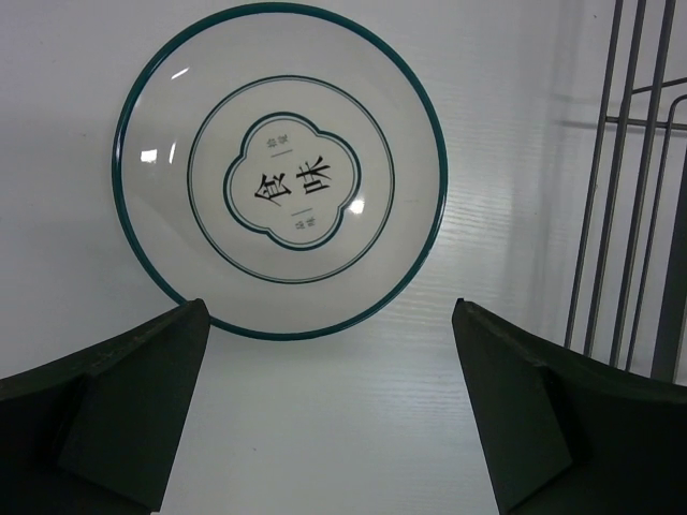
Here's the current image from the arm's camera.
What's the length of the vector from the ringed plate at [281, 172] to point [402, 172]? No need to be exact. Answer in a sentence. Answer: It's about 69 mm.
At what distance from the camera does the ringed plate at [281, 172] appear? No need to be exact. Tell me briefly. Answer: Approximately 238 mm.
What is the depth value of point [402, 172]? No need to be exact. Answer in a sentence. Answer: The camera is 242 mm from point [402, 172].
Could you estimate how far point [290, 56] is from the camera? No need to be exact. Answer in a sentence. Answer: It's 228 mm away.
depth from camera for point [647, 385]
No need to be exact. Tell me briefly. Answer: About 72 mm.
